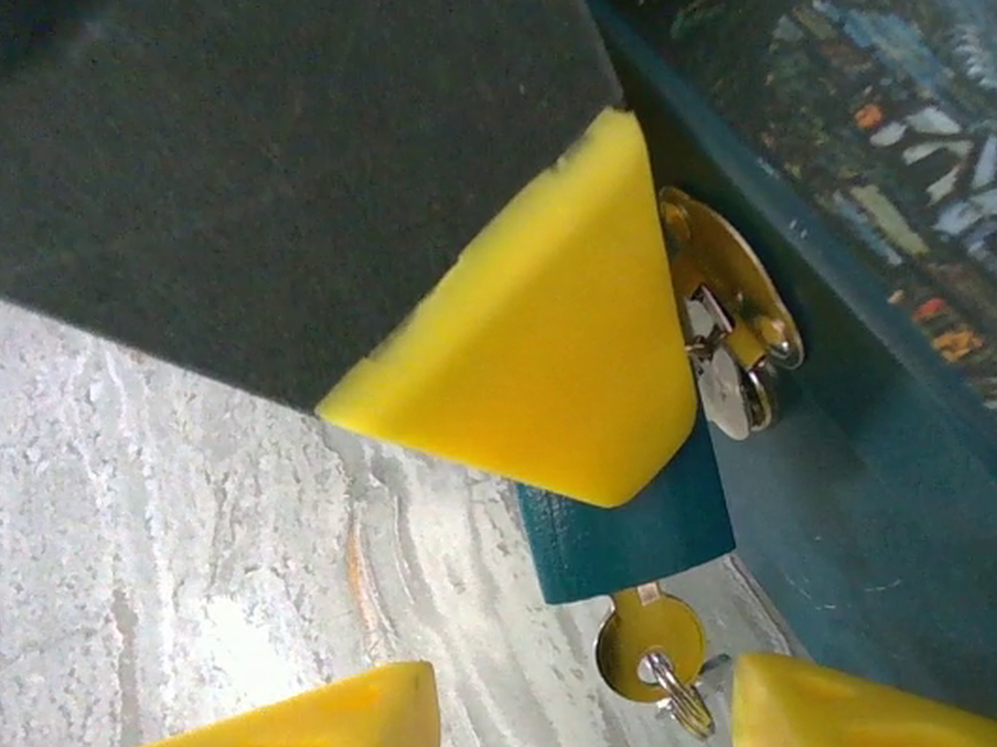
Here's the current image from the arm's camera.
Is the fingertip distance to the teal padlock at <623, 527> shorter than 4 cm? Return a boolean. True
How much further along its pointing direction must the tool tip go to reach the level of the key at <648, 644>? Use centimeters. Something like 0.8 cm.
